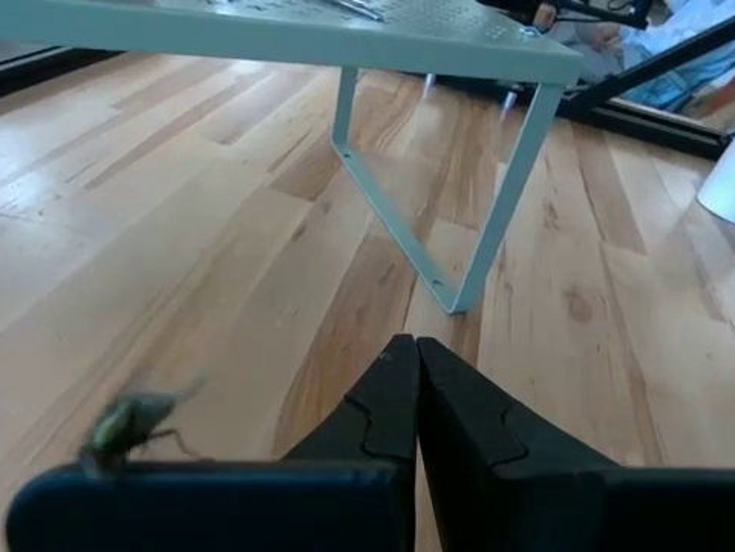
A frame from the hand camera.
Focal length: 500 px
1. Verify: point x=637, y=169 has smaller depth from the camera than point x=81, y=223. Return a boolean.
False
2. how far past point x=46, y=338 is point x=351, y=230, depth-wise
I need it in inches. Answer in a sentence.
The difference in camera distance, point x=351, y=230 minus point x=46, y=338, is 4.7 in.
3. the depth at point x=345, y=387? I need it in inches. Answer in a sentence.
The depth at point x=345, y=387 is 9.5 in.
